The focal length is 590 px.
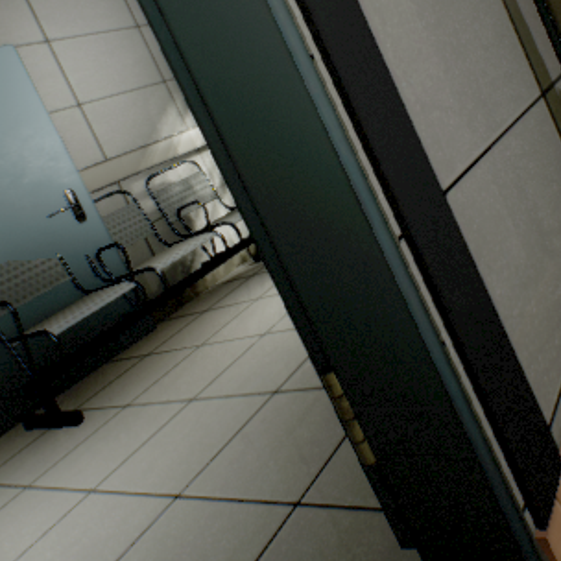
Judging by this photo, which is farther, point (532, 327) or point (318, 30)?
point (532, 327)

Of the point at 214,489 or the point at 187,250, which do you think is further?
the point at 187,250

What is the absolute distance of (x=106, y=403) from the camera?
322 centimetres

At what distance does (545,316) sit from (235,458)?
1.13m

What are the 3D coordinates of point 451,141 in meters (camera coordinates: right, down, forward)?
(0.34, -0.27, 1.10)

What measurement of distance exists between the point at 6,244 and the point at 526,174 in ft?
10.0

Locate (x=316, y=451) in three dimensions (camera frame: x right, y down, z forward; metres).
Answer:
(0.11, 0.46, 1.81)

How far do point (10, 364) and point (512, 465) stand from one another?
3.11 meters

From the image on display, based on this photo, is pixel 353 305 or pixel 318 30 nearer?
pixel 318 30

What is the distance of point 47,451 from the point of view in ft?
9.78

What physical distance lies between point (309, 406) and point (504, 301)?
3.51 feet

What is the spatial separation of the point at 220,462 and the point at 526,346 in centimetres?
118

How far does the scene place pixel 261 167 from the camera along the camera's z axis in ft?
3.09

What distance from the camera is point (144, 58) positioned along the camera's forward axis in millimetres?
4594

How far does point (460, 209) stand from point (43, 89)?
3.69 meters

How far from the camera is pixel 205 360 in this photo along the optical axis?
307 centimetres

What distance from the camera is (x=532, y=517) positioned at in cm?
103

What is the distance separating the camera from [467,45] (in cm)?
126

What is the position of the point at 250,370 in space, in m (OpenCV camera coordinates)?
(-0.12, 0.35, 2.66)

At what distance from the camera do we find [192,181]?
178 inches

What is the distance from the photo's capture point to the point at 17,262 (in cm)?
357

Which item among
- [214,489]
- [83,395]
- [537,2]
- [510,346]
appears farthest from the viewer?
[83,395]

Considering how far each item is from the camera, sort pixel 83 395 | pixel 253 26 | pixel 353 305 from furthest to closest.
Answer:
pixel 83 395
pixel 353 305
pixel 253 26
